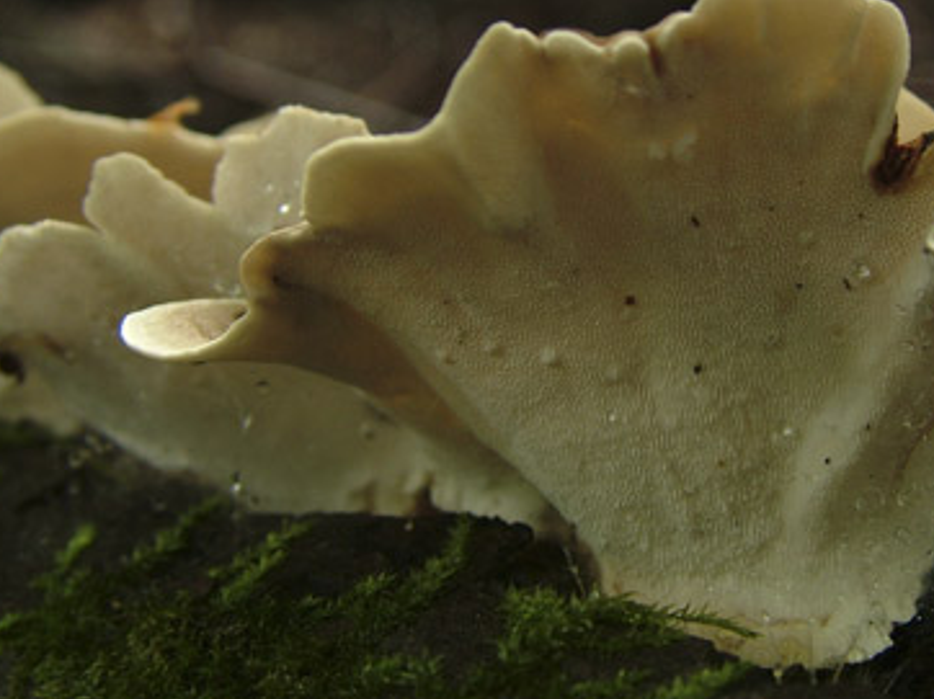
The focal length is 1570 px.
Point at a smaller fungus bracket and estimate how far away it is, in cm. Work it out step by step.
Location: (215, 403)
Endpoints: (34, 223), (545, 522)
Span in the image = √((545 − 34)² + (522 − 223)²) = 592 px
Physical span ≈ 4.3 cm
Distance from the camera = focal length × physical span ÷ span in the image = 1570 × 4.3 ÷ 592 = 11.4 cm
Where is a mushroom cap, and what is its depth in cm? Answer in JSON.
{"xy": [736, 290], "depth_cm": 9.6}
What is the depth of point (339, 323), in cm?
10.0
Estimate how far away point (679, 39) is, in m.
0.087
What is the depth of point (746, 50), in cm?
8.8
